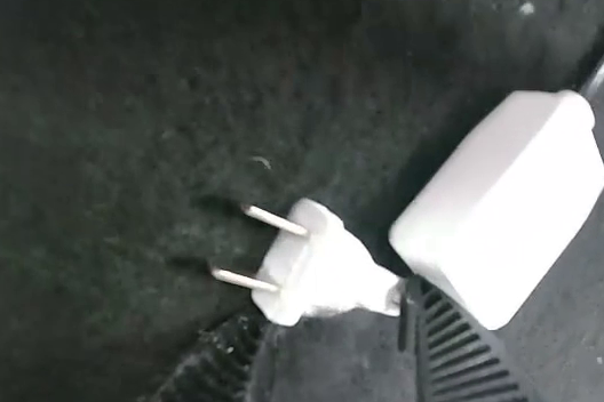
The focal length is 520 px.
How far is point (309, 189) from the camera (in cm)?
10.7
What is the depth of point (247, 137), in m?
0.10
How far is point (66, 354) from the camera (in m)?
0.10
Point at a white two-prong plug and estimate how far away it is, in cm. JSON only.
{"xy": [308, 271], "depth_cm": 10.3}
